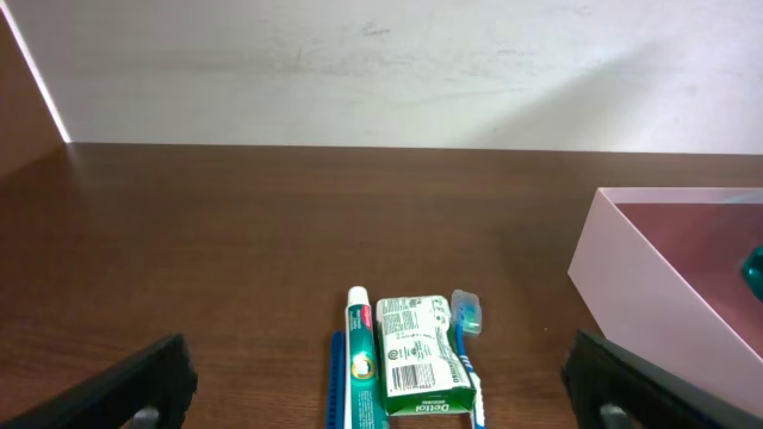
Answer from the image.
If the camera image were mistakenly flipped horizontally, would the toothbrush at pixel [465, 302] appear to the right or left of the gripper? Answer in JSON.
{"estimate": "left"}

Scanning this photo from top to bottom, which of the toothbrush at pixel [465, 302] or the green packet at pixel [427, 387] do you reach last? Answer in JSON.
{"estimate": "the green packet"}

